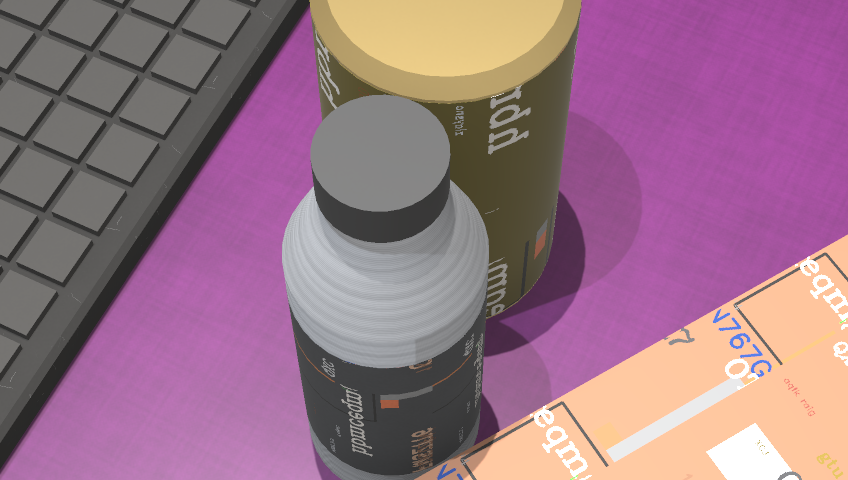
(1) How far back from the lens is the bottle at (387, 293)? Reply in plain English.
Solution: The bottle at (387, 293) sits about 0.362 metres away.
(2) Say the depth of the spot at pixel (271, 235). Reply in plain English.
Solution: It's roughly 0.495 metres from the lens.
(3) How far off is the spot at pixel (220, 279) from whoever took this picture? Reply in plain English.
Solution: I'd say 0.488 metres.
